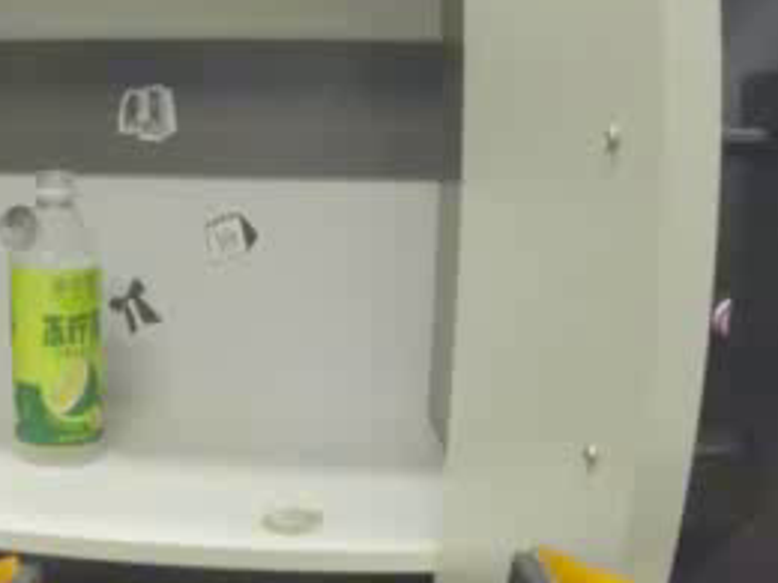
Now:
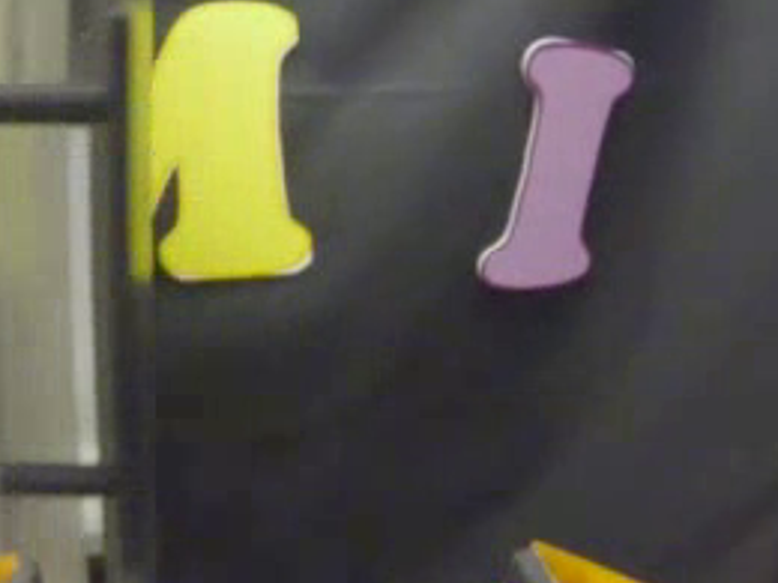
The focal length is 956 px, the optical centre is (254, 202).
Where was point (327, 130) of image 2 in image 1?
hidden
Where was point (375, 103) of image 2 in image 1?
hidden
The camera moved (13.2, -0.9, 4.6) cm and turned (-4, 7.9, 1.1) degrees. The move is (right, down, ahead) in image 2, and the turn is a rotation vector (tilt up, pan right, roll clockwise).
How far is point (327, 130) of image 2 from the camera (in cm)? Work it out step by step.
Same point in image 1: hidden, so can't triangulate
Depth by eye: about 92.5 cm
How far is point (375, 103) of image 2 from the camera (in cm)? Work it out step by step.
Same point in image 1: hidden, so can't triangulate
Depth by eye: about 92.3 cm
